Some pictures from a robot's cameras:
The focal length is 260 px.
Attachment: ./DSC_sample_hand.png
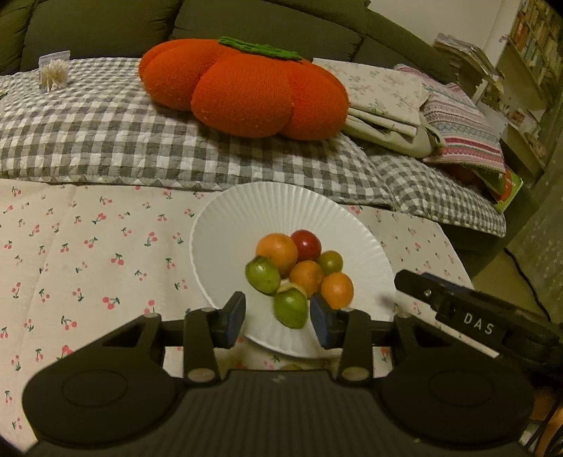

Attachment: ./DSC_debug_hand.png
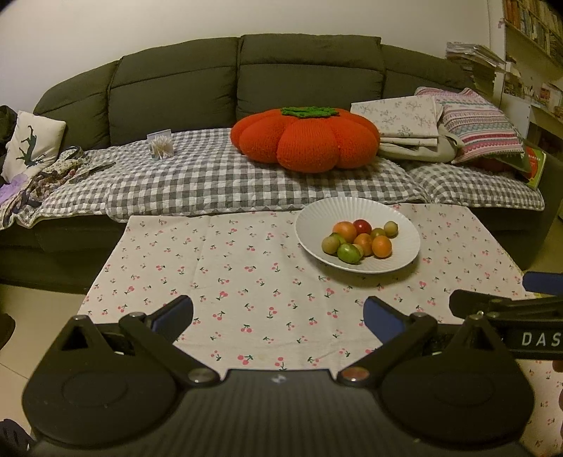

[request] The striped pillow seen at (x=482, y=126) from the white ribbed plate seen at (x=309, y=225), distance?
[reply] Approximately 685 millimeters.
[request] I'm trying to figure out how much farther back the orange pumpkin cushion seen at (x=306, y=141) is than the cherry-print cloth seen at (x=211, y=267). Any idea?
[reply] Approximately 90 millimeters.
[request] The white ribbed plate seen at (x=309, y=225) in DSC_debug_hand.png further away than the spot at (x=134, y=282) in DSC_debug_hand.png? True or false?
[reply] True.
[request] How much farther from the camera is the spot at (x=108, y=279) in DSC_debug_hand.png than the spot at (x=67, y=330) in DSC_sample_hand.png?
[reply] 219 millimeters.
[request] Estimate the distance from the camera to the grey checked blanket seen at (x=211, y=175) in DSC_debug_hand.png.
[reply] Approximately 543 millimeters.
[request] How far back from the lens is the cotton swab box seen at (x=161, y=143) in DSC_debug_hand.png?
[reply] Approximately 644 millimeters.
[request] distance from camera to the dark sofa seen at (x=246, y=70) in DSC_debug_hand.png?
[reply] Approximately 889 millimeters.
